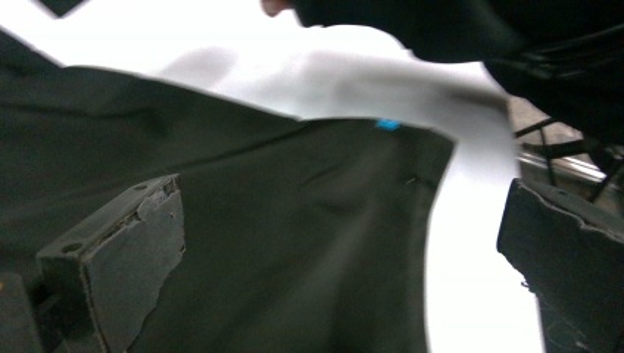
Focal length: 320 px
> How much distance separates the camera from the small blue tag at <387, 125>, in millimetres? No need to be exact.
228 mm
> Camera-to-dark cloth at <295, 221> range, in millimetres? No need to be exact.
178 mm
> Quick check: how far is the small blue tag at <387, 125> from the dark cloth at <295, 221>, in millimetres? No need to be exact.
101 mm
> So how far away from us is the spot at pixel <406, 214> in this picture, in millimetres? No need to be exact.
188 mm
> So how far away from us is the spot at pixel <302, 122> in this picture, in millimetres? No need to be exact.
224 mm
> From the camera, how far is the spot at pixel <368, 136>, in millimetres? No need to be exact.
219 mm
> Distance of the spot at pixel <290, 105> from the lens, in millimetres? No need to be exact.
244 mm
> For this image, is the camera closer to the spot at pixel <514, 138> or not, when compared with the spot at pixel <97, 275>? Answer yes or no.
No
